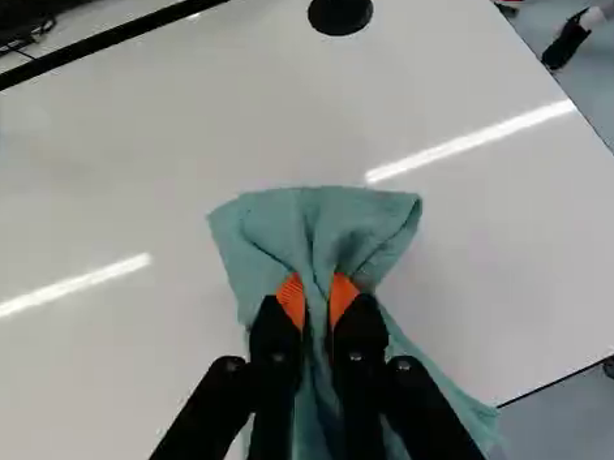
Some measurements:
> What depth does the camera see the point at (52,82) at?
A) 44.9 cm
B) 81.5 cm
A
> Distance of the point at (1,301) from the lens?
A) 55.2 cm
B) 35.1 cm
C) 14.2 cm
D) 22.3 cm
B
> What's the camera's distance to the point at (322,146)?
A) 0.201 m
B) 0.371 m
B
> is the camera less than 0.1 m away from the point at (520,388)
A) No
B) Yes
A
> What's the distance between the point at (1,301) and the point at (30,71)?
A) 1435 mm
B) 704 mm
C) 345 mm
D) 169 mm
C
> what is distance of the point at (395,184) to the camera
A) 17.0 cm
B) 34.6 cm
B
